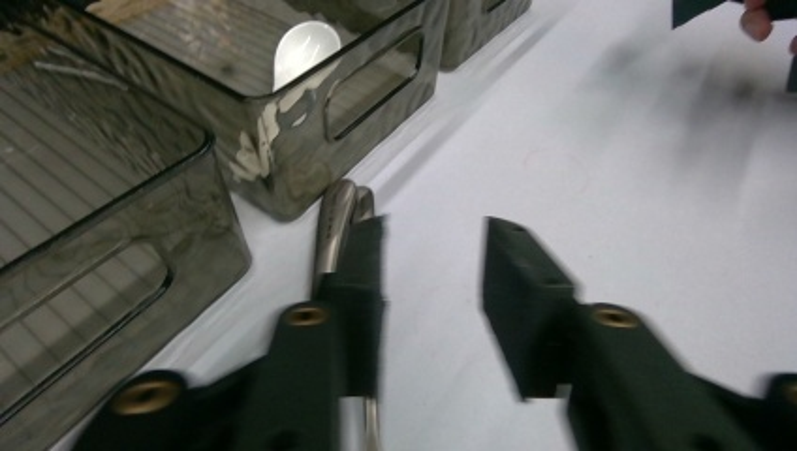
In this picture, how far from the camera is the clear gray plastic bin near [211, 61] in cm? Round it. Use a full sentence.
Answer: The clear gray plastic bin near [211, 61] sits 29 cm from the camera.
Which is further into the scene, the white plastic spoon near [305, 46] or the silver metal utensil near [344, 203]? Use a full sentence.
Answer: Between the white plastic spoon near [305, 46] and the silver metal utensil near [344, 203], the greater distance from the camera belongs to the white plastic spoon.
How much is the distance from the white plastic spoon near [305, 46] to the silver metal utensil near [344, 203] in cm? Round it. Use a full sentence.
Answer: Taking depth into account, the white plastic spoon near [305, 46] and the silver metal utensil near [344, 203] are 13 cm apart.
